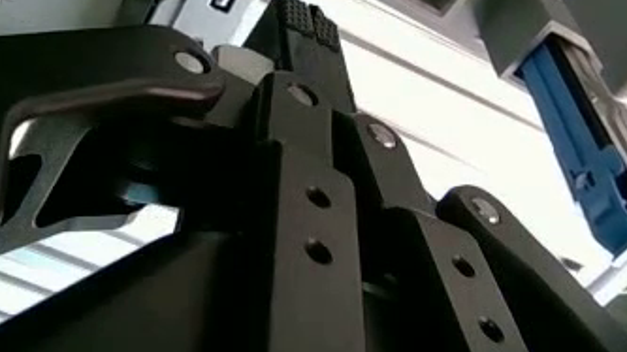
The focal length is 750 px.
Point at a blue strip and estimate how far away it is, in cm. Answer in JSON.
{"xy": [594, 166], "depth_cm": 27.8}
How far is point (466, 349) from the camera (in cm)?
7.9
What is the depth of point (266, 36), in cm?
15.6
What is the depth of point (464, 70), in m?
0.41
